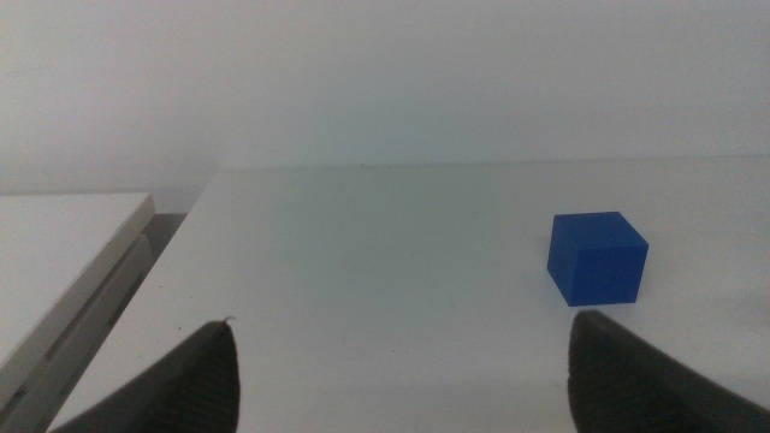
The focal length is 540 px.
How broad is the blue cube?
Options: 4.3 cm | 7.0 cm
-> 7.0 cm
Checking: how far is the blue cube from my camera right now?
Options: 65.7 cm | 37.9 cm | 21.9 cm | 12.7 cm
-> 37.9 cm
